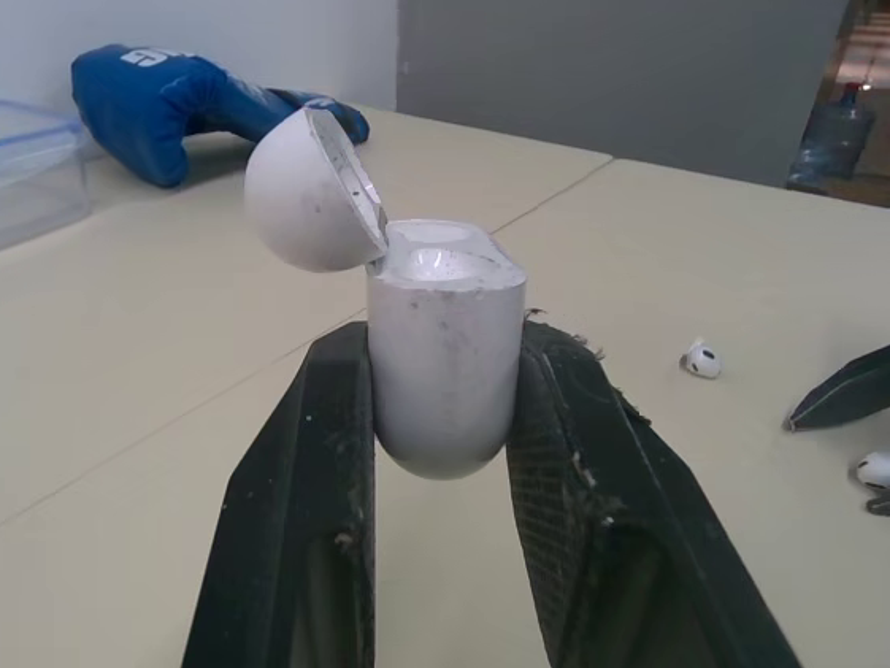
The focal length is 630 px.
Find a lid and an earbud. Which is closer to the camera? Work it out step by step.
Lid: at (313, 205), depth ≈ 7.2 cm
Earbud: at (700, 360), depth ≈ 30.3 cm
Depths: 7.2 < 30.3
Answer: lid
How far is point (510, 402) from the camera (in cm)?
8.0
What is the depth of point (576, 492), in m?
0.06
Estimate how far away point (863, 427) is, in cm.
27.3
